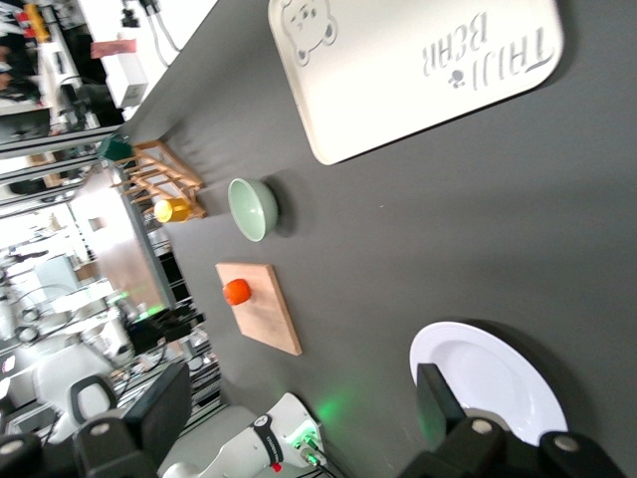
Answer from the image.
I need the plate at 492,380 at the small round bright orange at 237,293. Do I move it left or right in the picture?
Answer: Left.
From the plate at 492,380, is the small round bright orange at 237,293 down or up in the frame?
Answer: Up.
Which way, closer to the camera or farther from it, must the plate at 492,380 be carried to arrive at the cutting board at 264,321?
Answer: Farther.
